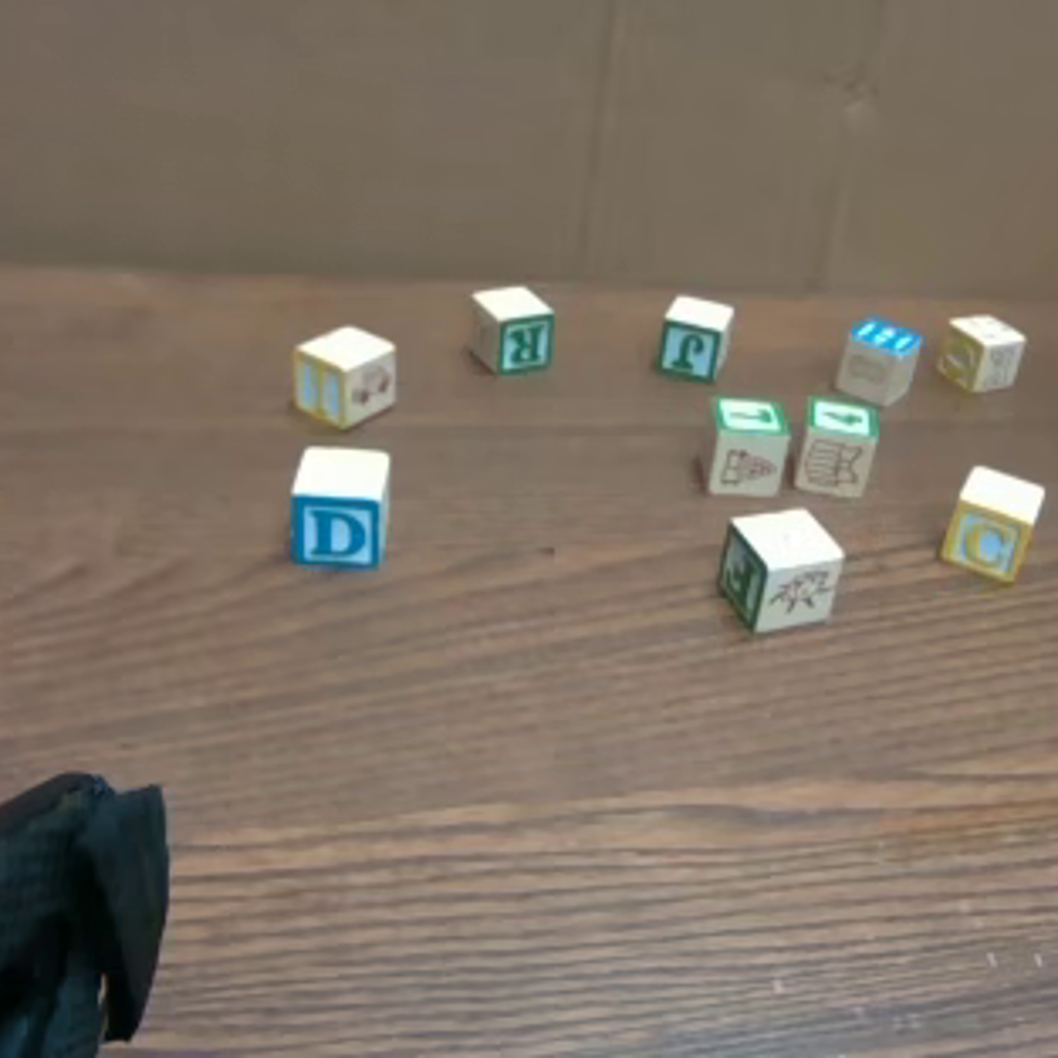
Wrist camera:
Input: What is the depth value of the block at (779, 579)?
Output: 37.3 cm
Input: Give me the width of the block at (779, 579), please.
Output: 4.2 cm
